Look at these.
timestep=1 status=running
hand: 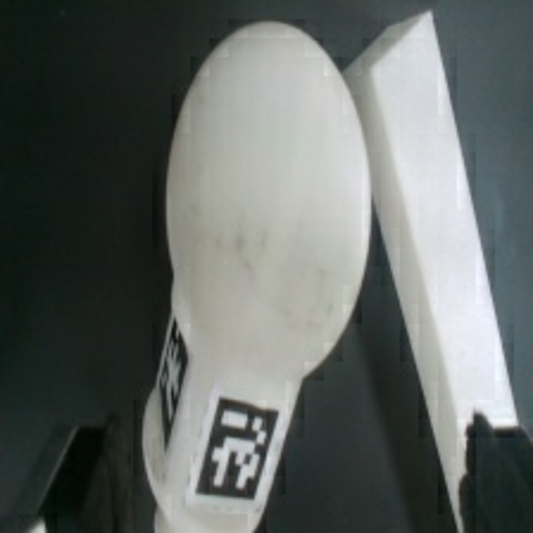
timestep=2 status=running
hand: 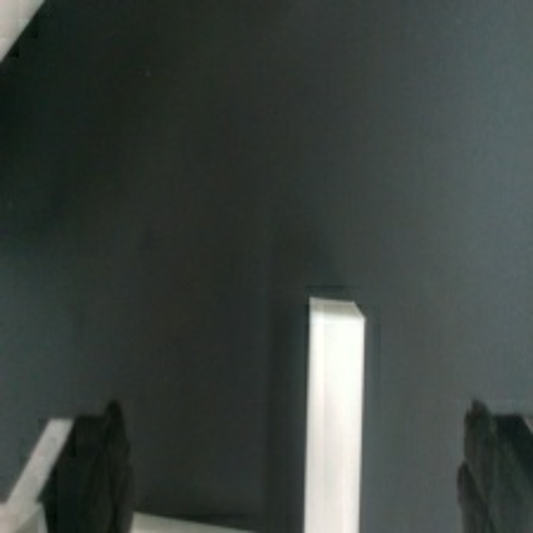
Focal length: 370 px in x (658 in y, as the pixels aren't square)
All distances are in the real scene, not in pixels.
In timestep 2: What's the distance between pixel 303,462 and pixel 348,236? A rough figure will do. About 6 centimeters, straight-line.
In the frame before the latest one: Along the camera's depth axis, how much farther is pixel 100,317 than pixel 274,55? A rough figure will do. By about 5 centimeters.
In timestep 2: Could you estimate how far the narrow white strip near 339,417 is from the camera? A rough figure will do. Somewhere near 15 centimeters.
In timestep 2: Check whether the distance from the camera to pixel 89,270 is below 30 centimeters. yes
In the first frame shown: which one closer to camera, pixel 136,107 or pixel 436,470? Pixel 136,107 is closer to the camera.
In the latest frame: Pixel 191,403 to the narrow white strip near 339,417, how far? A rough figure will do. ~7 centimeters
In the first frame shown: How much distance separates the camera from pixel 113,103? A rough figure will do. Looks like 14 centimeters.
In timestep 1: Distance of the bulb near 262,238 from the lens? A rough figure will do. Somewhere near 9 centimeters.
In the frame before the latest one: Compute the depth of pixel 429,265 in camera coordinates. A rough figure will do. 13 centimeters, roughly.
